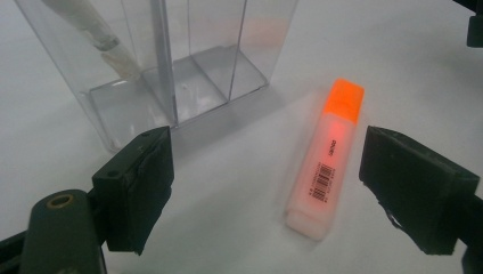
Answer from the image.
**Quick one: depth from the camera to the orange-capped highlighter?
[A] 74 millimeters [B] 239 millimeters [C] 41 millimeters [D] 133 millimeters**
D

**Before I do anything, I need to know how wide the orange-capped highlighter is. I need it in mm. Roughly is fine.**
24 millimeters.

